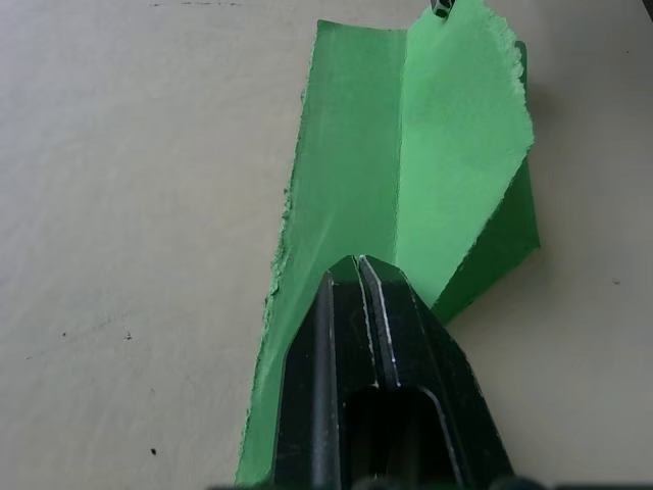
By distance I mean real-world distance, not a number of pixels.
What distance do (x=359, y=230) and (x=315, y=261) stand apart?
1.5 centimetres

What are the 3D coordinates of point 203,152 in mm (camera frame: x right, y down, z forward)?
(-38, -28, 122)

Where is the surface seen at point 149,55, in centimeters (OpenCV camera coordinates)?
(-6.3, -6.7, 14.1)

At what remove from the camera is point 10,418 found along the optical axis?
0.085 meters

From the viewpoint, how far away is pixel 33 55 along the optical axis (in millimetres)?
136

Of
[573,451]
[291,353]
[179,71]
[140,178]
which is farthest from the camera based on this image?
[179,71]

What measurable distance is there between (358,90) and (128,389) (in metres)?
0.109

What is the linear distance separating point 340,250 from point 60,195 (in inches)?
3.14

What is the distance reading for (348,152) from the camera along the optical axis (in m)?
0.120

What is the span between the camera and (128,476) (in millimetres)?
82

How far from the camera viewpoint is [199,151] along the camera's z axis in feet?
0.401

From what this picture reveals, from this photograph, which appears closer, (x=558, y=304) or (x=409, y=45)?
(x=558, y=304)

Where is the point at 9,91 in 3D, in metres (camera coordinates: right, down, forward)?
(-0.102, -0.049, 0.127)

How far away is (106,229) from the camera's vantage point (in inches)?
4.24

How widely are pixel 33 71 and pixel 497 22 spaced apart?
14.5 cm

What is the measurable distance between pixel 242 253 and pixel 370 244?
0.111 ft

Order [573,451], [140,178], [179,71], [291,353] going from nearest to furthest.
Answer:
[291,353]
[573,451]
[140,178]
[179,71]

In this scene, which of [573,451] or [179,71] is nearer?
[573,451]

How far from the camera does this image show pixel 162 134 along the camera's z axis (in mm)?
124

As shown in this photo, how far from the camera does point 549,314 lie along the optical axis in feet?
0.345

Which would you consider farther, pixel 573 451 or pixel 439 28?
pixel 439 28

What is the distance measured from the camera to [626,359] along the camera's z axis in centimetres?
10.0

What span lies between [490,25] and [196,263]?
9.8cm
